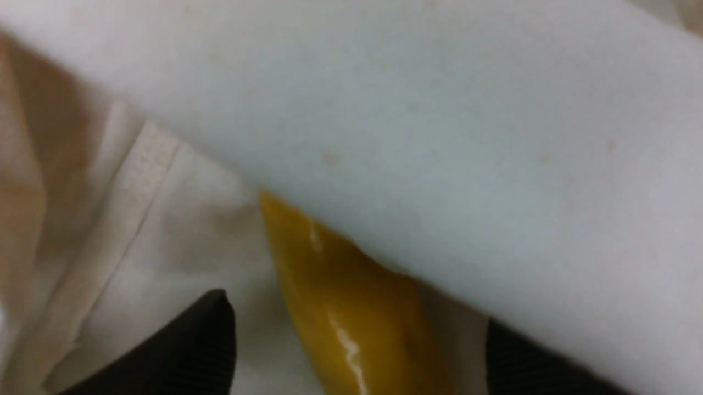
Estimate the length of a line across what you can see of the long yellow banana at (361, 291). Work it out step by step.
True size ≈ 3.2 cm
Endpoints: (292, 317), (404, 276)
Apparent size = √((404 - 292)² + (317 - 276)²) = 119 px
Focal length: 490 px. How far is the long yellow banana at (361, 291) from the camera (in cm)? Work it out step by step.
Distance = focal length × true size / apparent size = 490 × 3.2 / 119 = 13.2 cm
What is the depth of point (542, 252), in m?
0.127
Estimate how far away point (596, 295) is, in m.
0.126
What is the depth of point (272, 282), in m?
0.154
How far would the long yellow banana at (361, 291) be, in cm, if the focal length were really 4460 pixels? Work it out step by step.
Distance = focal length × true size / apparent size = 4460 × 3.2 / 119 = 119.9 cm
